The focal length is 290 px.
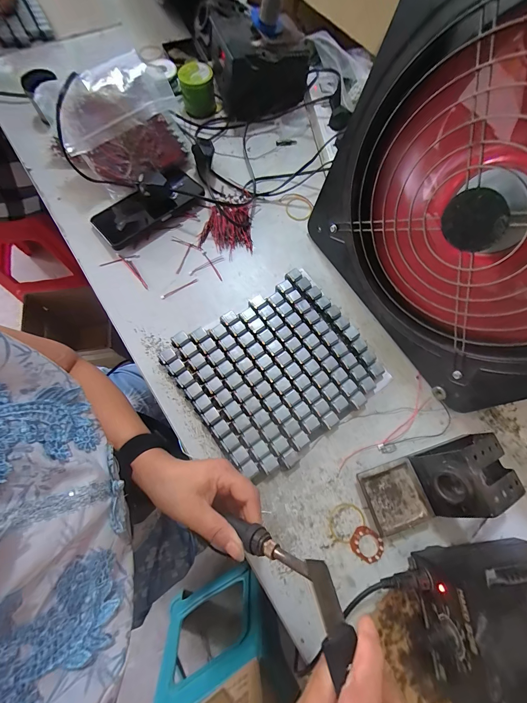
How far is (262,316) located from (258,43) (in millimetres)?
456

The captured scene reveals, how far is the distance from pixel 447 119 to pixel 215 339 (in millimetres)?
321

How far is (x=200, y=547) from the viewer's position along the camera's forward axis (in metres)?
0.52

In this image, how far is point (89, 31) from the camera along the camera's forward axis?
58.2 centimetres

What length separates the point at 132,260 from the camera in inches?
17.21

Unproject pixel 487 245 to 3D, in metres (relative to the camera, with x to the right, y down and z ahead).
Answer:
(0.207, -0.098, 0.269)

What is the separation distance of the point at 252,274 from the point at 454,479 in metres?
0.36

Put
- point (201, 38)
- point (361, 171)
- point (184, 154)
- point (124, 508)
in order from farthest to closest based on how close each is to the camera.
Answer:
point (201, 38)
point (184, 154)
point (361, 171)
point (124, 508)

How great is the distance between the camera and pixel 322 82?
0.53 metres

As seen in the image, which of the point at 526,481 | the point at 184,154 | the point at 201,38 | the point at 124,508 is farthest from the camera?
the point at 201,38

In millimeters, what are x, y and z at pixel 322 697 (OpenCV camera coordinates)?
(38, 224, 189)

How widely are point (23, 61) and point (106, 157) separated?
0.36 meters

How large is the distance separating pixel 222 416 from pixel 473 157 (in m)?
0.36

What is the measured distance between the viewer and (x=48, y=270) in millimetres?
1340

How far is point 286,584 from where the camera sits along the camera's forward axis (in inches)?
12.86

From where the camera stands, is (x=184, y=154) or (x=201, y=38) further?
(x=201, y=38)

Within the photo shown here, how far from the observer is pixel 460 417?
0.39 metres

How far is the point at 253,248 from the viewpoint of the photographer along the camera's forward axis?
1.485 ft

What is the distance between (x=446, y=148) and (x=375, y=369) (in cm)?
24.5

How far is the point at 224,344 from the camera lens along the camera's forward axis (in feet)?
1.28

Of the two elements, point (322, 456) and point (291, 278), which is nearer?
point (322, 456)

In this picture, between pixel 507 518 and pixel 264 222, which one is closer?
pixel 507 518

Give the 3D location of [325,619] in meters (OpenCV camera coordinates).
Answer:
(0.042, 0.181, 0.197)
